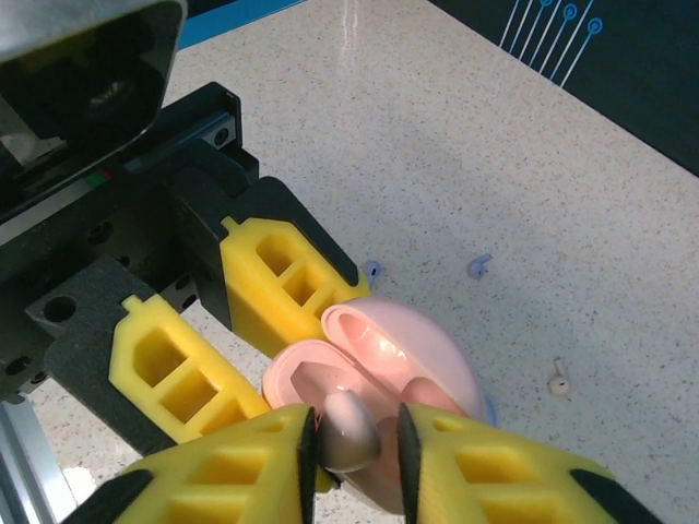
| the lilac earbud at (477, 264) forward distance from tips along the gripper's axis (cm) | 31.5 |
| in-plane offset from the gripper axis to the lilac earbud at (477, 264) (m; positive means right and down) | [0.123, 0.114] |
